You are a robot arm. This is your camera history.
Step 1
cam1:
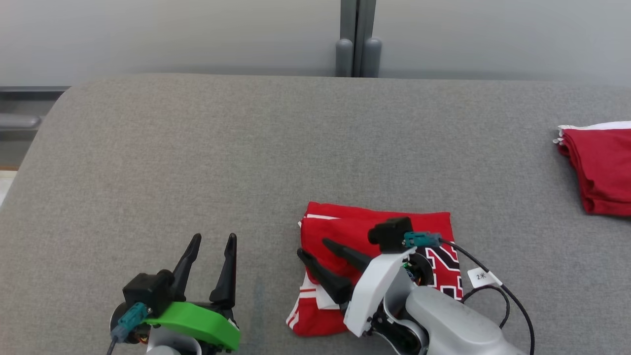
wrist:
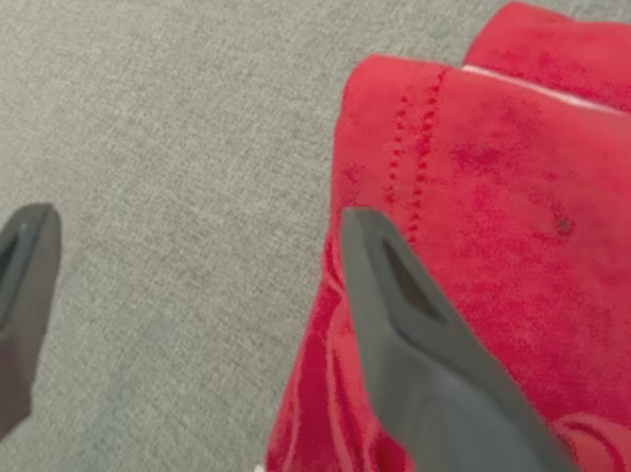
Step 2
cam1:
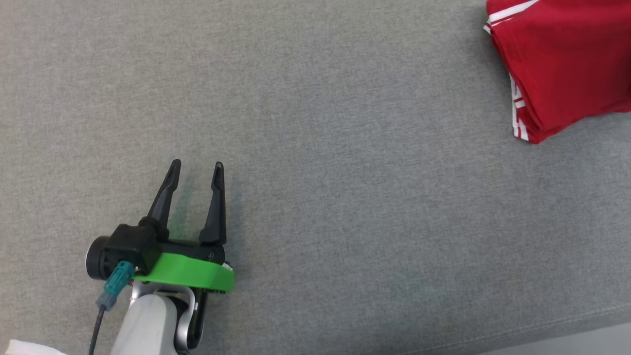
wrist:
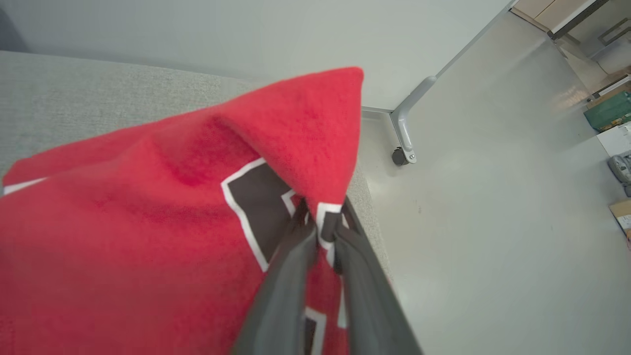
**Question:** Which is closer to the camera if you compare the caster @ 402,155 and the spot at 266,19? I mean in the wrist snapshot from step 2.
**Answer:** The spot at 266,19

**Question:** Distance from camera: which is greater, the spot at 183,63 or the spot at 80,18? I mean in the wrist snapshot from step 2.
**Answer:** The spot at 183,63

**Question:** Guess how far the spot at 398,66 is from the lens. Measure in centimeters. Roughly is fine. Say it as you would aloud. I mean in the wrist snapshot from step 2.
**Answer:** Sixty-five centimetres

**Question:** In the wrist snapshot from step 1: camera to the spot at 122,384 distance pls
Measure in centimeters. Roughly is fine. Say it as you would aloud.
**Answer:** Twenty-one centimetres

